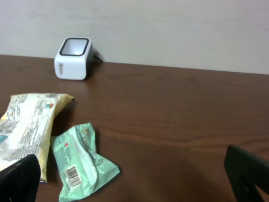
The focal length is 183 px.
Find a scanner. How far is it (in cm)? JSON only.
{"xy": [74, 58], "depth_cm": 46.5}
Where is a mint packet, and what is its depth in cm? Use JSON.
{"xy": [78, 162], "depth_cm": 23.6}
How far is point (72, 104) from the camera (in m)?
0.406
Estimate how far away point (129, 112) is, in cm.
38.3
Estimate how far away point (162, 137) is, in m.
0.322
